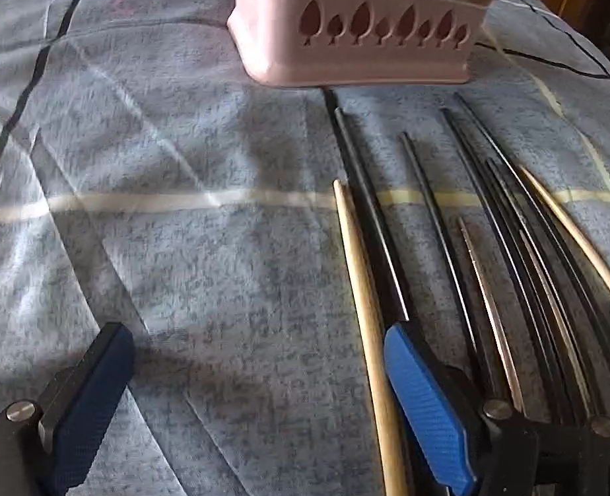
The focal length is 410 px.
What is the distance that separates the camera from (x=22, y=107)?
0.537 ft

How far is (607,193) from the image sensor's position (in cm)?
19.2

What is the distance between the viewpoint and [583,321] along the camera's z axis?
5.65 inches

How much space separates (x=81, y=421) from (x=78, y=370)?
0.016 meters

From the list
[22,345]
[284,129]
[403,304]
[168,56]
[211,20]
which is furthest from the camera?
[211,20]

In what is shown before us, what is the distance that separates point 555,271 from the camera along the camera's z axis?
0.155 metres

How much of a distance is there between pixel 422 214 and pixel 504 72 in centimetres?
17.2

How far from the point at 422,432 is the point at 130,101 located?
7.14 inches

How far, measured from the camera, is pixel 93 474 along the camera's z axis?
9.0 centimetres

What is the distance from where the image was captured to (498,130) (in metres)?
0.205

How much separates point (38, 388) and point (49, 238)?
0.186 feet

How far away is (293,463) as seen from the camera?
103 mm

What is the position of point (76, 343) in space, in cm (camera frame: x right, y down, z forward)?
(-7.0, 3.1, 11.0)

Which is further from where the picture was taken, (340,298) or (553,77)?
(553,77)

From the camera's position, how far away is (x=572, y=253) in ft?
0.533

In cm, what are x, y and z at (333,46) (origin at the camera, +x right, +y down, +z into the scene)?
(1.7, -10.4, 19.3)

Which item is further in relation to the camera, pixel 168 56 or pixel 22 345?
pixel 168 56

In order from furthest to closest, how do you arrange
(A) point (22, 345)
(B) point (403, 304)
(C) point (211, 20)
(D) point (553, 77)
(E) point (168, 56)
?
(D) point (553, 77)
(C) point (211, 20)
(E) point (168, 56)
(B) point (403, 304)
(A) point (22, 345)

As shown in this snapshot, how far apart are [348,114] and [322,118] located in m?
0.014

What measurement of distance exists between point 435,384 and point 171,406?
0.072 m

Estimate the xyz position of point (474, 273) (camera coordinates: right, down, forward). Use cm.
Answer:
(6.6, 1.1, 14.8)

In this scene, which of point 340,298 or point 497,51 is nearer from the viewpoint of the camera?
point 340,298

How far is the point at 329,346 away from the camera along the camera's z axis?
0.124m
